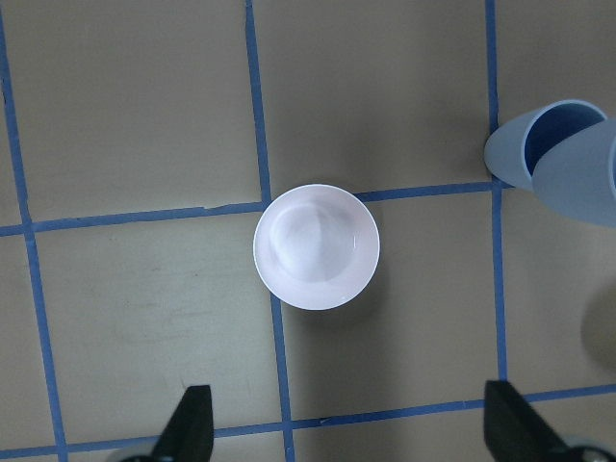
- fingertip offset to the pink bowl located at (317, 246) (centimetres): left 1, then up 1, then forward 31
